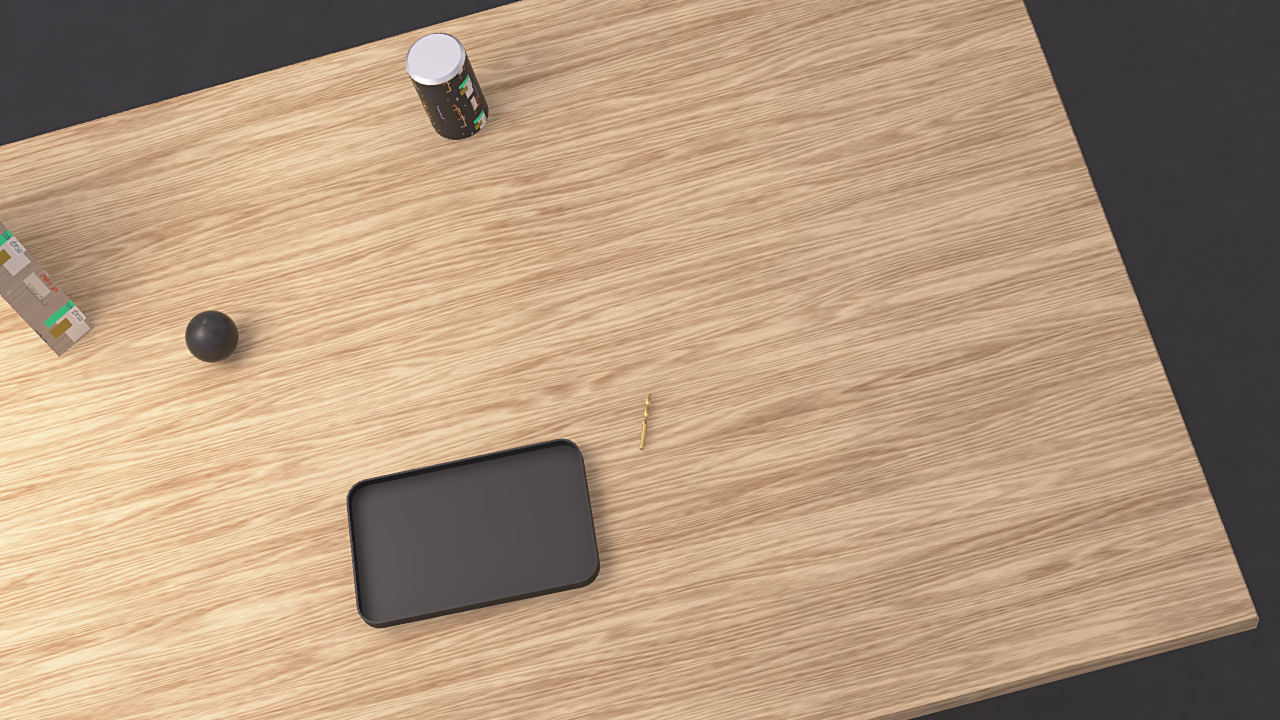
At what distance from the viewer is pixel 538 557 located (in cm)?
206.6

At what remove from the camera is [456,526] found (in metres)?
2.095

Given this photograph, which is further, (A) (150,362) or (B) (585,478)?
(A) (150,362)

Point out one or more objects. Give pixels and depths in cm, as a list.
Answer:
- ball [211, 336]: 217.8 cm
- can [447, 86]: 220.0 cm

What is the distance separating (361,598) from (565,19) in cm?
71.1

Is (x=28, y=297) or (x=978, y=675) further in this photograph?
(x=28, y=297)

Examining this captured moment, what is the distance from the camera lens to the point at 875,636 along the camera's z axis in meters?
1.981

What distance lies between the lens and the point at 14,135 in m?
3.220

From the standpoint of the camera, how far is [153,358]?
223.9cm

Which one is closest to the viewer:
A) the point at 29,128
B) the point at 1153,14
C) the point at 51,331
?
the point at 51,331

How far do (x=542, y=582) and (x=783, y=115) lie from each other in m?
0.583

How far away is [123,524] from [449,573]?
0.362m

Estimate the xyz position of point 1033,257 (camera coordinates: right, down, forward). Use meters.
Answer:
(0.406, -0.106, 2.127)

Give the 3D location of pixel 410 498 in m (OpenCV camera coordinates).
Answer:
(-0.236, 0.142, 2.116)

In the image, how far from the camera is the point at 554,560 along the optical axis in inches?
81.19

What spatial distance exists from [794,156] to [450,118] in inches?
14.88

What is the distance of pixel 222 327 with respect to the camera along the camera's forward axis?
85.99 inches

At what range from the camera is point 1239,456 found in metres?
2.688
